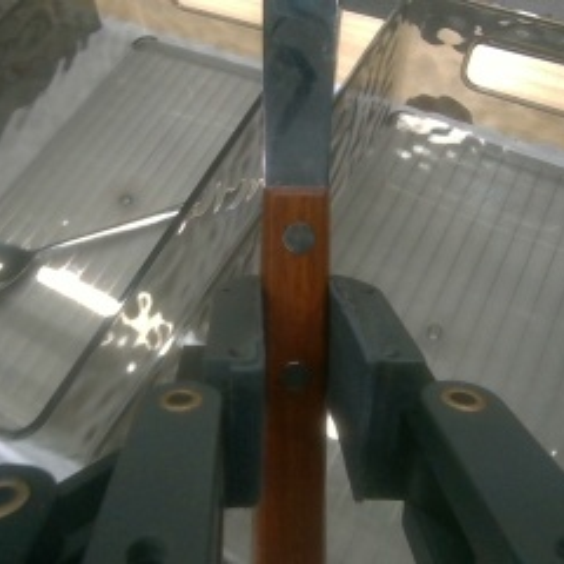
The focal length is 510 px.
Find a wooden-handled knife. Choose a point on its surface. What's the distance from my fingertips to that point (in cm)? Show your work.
Where the fingertips would meet: at (288, 311), depth ≈ 11.2 cm
Wooden-handled knife: at (292, 292), depth ≈ 8.8 cm
Forward = object depth − fingertip depth = 8.8 − 11.2 = -2.4 cm
Right of the fingertips ≈ -0.1 cm
Down from the fingertips ≈ -0.5 cm
Straight-line distance = √(forward² + right² + down²) = √((-2.4)² + (-0.1)² + (-0.5)²) = 2.5 cm
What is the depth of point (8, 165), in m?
0.31
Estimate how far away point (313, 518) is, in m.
0.09
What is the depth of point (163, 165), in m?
0.30
